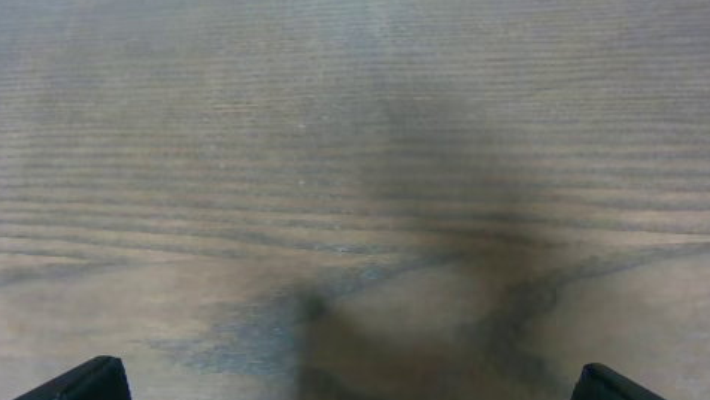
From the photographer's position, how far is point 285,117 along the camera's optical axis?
9.28 inches

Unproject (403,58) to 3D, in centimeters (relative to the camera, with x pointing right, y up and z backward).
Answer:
(2.4, 7.0, -24.4)

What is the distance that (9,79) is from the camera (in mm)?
265

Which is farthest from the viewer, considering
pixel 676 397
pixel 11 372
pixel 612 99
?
pixel 612 99

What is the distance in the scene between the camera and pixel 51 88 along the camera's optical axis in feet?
0.851

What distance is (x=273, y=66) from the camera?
25.0cm

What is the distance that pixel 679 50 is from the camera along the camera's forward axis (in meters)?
0.231

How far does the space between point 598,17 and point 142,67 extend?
0.237 meters

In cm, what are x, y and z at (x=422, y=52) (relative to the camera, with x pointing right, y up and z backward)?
(3.4, 7.3, -24.5)

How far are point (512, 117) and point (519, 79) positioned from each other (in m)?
0.022

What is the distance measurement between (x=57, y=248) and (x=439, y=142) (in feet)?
0.592

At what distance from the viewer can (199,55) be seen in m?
0.259

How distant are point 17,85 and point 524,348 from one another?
0.288 m

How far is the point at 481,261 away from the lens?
0.195m

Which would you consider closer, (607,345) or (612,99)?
(607,345)

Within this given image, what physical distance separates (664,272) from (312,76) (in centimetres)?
17.6

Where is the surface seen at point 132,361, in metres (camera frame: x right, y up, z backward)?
(-0.090, -0.065, -0.191)

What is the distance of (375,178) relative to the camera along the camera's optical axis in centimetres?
21.6

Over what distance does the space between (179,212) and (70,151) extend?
7.3 cm

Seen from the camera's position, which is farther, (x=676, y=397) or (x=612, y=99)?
(x=612, y=99)

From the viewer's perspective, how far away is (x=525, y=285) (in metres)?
0.189

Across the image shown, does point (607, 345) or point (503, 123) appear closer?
point (607, 345)

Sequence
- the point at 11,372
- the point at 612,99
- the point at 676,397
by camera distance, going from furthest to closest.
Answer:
the point at 612,99 → the point at 11,372 → the point at 676,397
